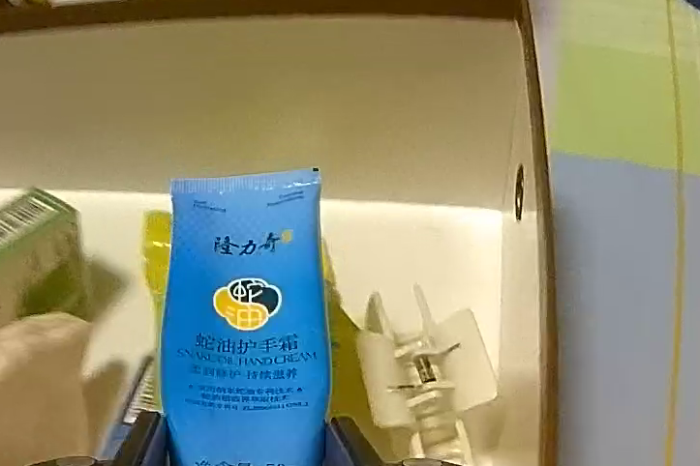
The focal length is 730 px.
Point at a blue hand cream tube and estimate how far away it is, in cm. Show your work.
Location: (244, 353)
Endpoints: (160, 404), (330, 399)
Apparent span = sqrt((330 - 160)**2 + (404 - 399)**2) = 170 px
Physical span ~ 3.4 cm
Distance = focal length * physical span / apparent span = 730 * 3.4 / 170 = 14.6 cm
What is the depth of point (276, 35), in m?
0.258
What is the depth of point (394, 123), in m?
0.280
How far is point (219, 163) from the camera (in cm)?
32.4
